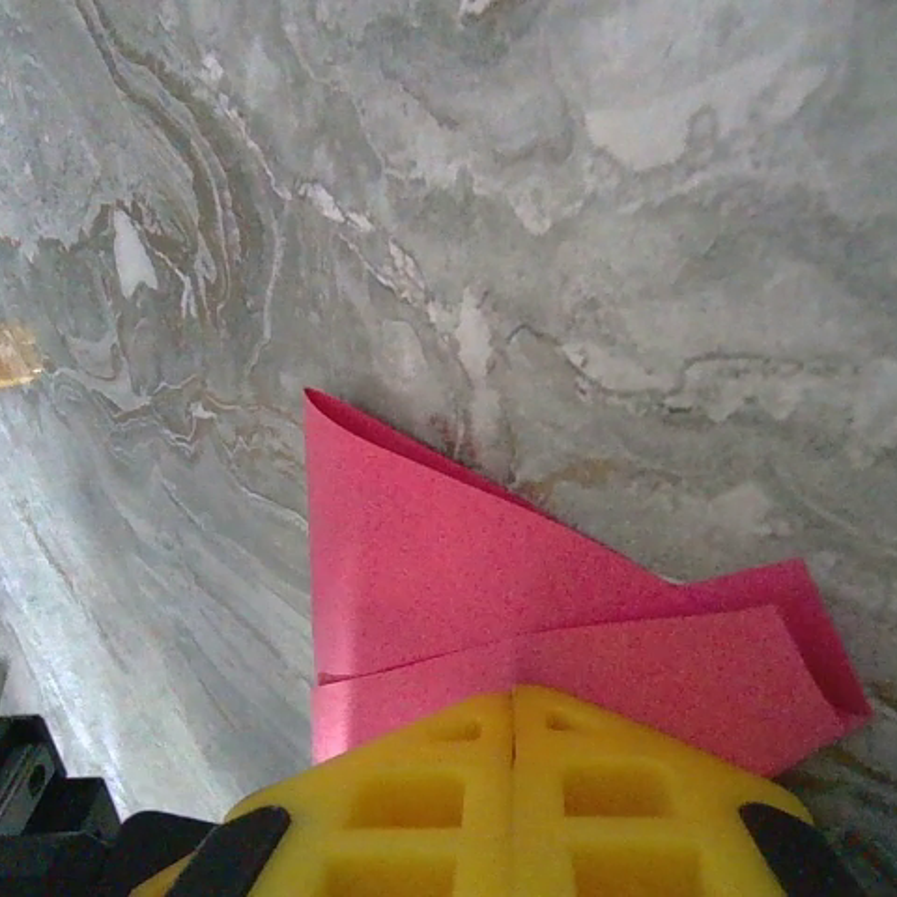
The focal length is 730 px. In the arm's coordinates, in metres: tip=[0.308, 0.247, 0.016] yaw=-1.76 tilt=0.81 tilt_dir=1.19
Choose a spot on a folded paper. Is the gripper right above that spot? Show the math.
Folded paper: pixel (469, 582)
Spot straight below the gripper: (528, 716)
Error right in the image ≈ -0.008 m
Error up in the image ≈ 0.018 m
Image right, in the arm's axes = (cos(yaw), sin(yaw)) = (cos(-1.76), sin(-1.76)) = (-0.188, -0.982)
Image up, in the arm's axes = (-sin(yaw), cos(yaw)) = (0.982, -0.188)
Move = error right · image right + error up · image up = -0.008 · (-0.188, -0.982) + 0.018 · (0.982, -0.188) = (0.019, 0.004) m
Goal = tip + move = (0.308, 0.247) + (0.019, 0.004) = (0.327, 0.251) m
Distance to move = √(0.019² + 0.004²) = 0.019 m
Lined up (within 0.02 m)? 0.019 < 0.02, so yes
